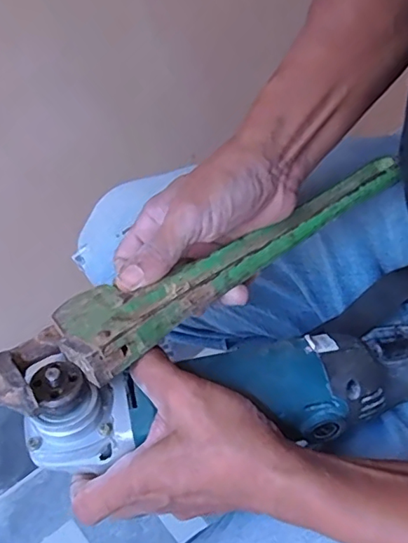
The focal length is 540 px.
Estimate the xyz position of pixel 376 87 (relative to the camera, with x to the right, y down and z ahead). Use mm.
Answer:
(113, -120, 385)

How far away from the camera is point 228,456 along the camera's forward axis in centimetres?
26.4

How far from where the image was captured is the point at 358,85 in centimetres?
37.3

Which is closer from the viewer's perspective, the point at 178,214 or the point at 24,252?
the point at 178,214

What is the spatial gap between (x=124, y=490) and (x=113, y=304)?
109 mm

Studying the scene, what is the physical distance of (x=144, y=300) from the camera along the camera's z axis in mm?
327

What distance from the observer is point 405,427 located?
13.44 inches

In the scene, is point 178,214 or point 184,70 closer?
point 178,214

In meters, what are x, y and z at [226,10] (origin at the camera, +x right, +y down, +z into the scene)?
(0.025, -0.315, 0.710)

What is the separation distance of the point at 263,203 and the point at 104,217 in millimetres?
167

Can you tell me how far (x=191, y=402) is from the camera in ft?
0.912

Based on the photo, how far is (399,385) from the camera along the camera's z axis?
1.121 feet

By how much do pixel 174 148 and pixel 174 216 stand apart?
0.458 m

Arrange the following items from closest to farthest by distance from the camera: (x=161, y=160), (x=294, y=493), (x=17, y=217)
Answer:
1. (x=294, y=493)
2. (x=17, y=217)
3. (x=161, y=160)

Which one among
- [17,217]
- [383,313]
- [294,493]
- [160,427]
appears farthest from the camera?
[17,217]

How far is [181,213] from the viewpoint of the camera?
1.066 ft

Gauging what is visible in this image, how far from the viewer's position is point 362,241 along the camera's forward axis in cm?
44.5

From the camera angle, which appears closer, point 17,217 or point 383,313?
point 383,313

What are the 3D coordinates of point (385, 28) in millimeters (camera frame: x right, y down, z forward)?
(116, -153, 377)

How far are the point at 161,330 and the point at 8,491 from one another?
50.0 centimetres

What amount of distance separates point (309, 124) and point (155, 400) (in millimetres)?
201

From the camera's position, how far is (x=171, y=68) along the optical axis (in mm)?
715

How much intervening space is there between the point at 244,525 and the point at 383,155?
288 millimetres
